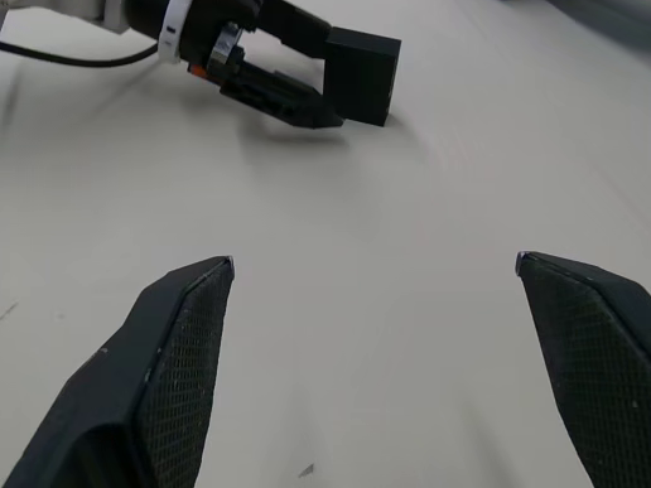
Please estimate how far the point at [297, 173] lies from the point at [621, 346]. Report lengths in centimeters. My estimate is 23.2 cm.
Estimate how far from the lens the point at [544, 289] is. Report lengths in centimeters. It's roughly 9.3 cm from the lens.
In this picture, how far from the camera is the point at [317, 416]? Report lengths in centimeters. 19.8 cm from the camera.
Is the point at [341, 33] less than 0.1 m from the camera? No.
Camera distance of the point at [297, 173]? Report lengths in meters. It's about 0.287 m away.
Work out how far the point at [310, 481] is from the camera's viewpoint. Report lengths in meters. 0.183 m, roughly.
